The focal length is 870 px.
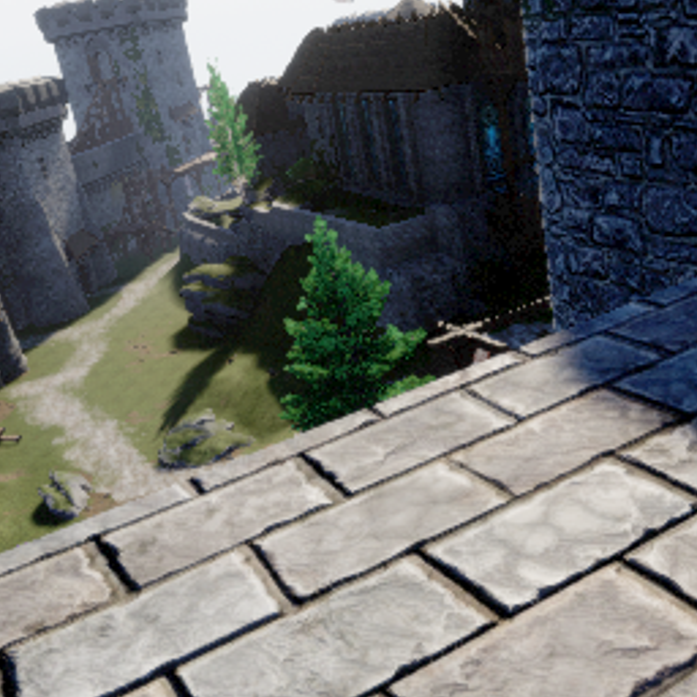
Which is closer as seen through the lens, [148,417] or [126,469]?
[126,469]

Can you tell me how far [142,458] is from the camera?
41.7m

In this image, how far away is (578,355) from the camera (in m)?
1.82

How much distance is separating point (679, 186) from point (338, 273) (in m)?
18.6

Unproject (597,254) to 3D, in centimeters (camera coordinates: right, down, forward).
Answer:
(307, -116, 1060)

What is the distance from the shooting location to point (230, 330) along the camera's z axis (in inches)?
2216

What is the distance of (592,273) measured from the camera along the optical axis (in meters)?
10.8

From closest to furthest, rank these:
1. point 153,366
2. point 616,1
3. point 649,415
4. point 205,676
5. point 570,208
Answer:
1. point 205,676
2. point 649,415
3. point 616,1
4. point 570,208
5. point 153,366

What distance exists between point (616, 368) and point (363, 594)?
79cm

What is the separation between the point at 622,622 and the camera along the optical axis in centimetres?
106

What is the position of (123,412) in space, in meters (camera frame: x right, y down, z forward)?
(-12.06, 3.41, 47.49)

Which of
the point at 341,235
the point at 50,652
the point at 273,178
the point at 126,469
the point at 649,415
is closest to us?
the point at 50,652

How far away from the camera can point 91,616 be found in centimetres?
127

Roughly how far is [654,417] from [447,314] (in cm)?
4276

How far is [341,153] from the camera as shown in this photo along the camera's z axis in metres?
52.4

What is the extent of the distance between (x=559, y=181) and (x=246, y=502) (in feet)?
32.8

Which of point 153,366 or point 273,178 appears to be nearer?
point 153,366

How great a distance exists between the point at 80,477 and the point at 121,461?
7.38 ft

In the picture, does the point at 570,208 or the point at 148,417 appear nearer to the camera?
the point at 570,208

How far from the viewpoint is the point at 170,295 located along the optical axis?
222 feet

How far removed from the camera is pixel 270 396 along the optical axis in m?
44.1

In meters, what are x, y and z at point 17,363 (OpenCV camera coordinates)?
(-21.07, 0.90, 56.30)

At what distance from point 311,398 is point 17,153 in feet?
147
